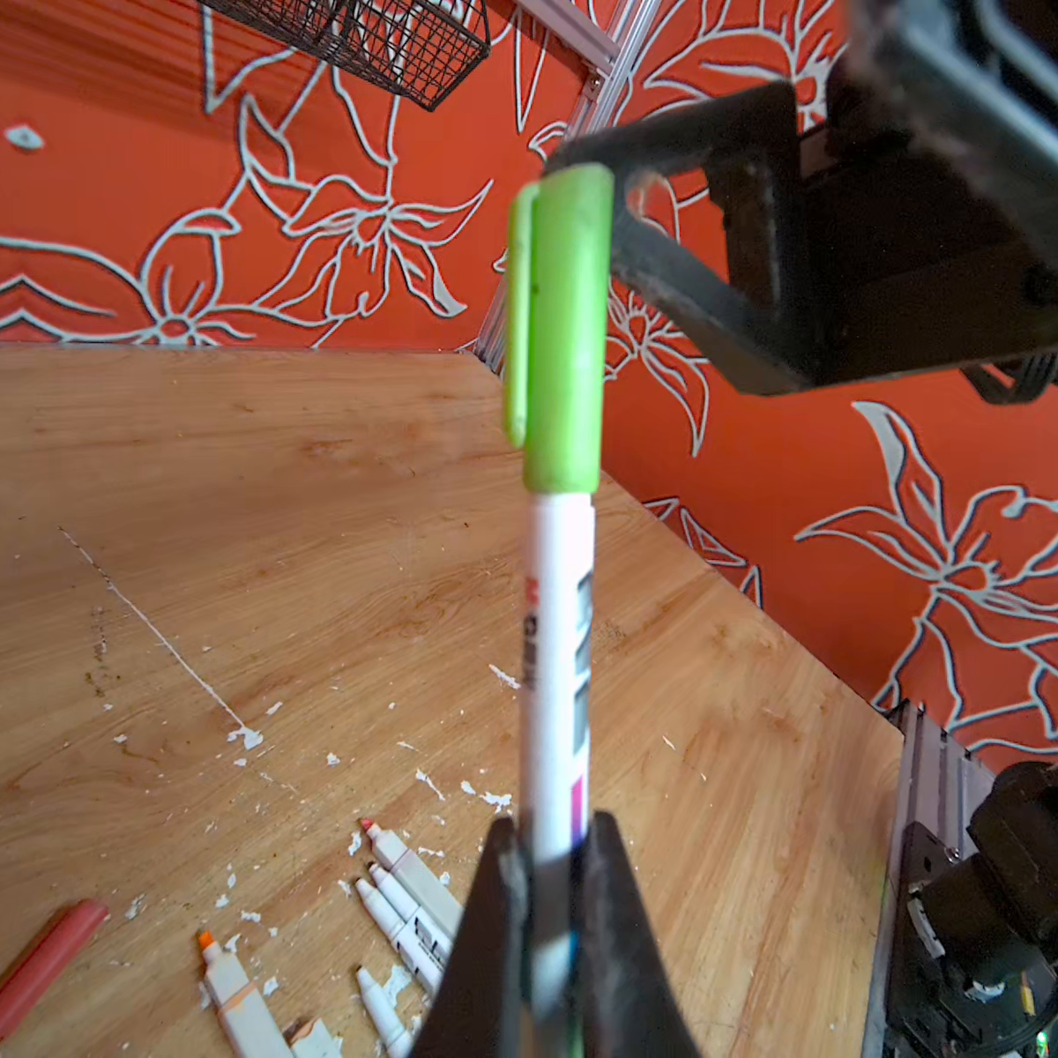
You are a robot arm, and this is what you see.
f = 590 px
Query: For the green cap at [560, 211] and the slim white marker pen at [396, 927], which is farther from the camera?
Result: slim white marker pen
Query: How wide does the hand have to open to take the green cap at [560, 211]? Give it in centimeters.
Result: 1.3
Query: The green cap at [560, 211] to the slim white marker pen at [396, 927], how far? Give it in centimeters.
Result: 30.3
